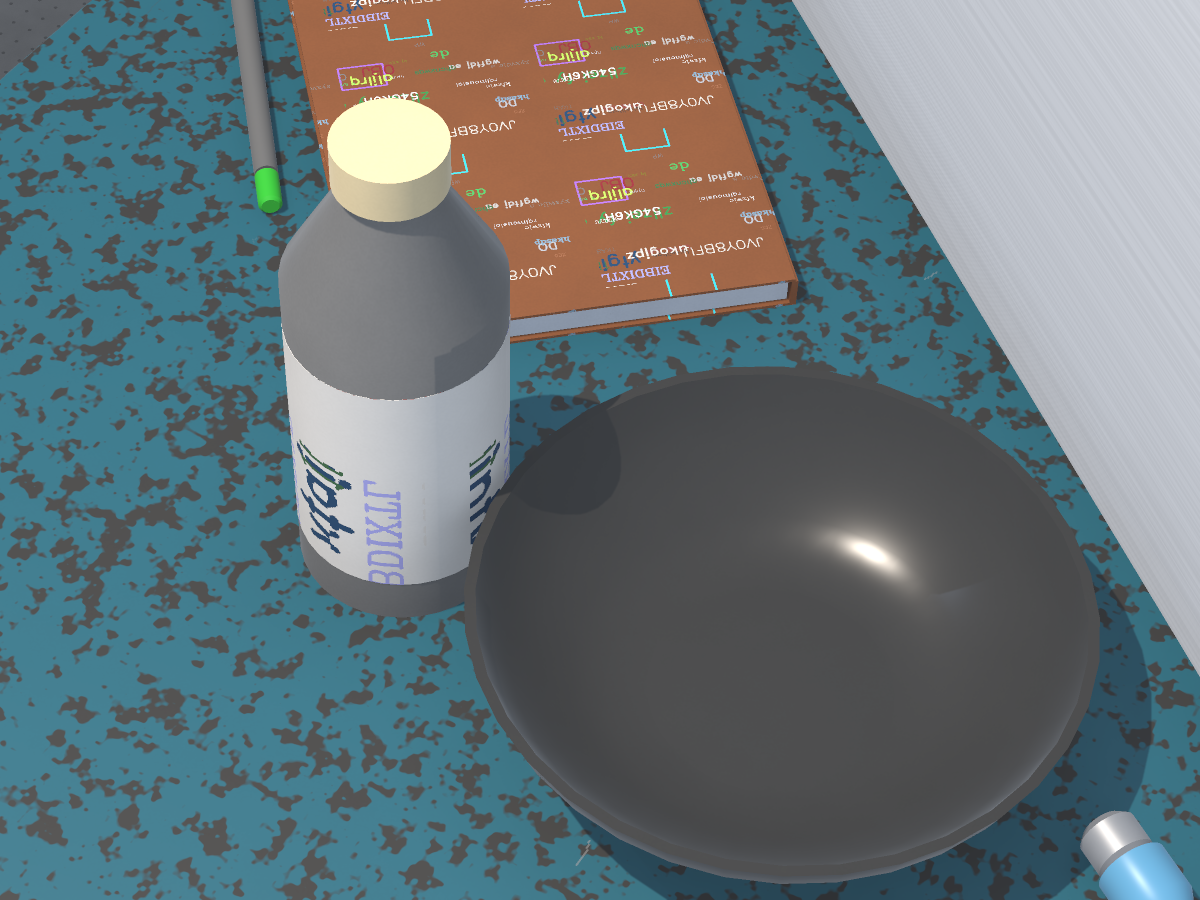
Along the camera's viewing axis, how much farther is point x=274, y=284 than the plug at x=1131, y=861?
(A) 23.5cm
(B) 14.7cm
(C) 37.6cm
(B)
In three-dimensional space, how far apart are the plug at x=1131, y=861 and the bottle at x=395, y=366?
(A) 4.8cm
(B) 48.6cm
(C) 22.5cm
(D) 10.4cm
(C)
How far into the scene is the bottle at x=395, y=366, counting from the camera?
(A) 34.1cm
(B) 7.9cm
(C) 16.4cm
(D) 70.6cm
(D)
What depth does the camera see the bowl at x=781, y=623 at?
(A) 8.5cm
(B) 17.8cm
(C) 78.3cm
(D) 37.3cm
(C)
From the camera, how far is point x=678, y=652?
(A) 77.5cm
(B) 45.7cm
(A)
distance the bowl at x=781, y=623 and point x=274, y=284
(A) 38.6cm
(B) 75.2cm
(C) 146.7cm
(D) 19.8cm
(D)
